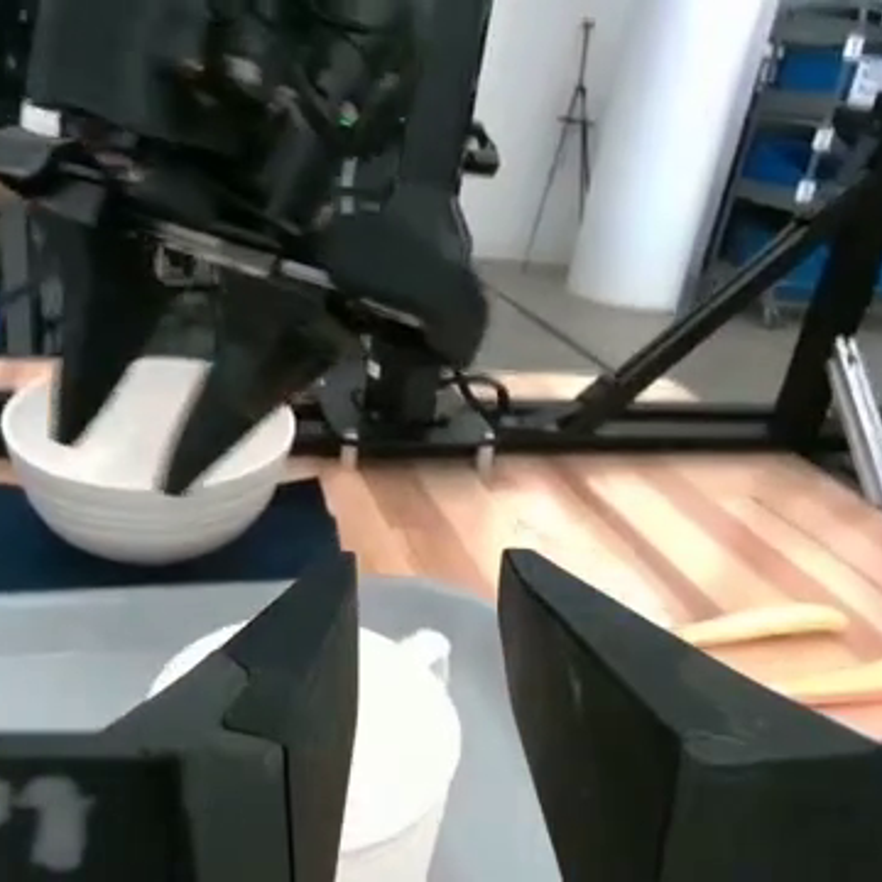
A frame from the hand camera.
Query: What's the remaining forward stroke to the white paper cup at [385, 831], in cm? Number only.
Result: 4.5
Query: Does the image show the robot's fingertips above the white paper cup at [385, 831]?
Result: yes
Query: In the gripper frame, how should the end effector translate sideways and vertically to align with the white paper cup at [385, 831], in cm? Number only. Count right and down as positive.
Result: -0.6, 9.0
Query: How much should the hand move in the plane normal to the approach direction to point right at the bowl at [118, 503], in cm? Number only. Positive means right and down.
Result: -12.5, 9.3
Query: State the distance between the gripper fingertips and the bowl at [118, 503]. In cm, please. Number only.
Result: 28.5
